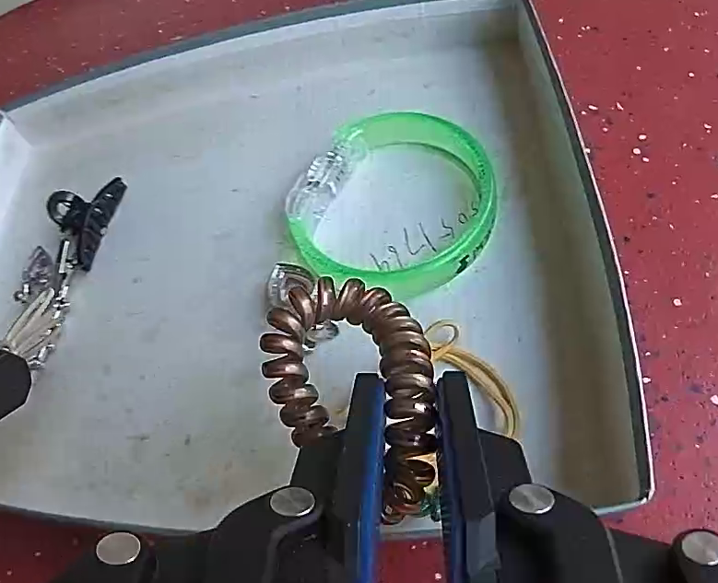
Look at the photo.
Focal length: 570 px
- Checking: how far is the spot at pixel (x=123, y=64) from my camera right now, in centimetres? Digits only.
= 25.3
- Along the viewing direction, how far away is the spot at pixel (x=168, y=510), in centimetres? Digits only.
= 17.6
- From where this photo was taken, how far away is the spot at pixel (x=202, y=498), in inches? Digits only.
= 6.9
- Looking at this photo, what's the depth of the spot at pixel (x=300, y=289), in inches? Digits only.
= 5.3
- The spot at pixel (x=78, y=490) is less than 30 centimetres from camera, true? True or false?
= true
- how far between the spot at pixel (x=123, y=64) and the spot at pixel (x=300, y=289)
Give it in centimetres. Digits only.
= 19.6
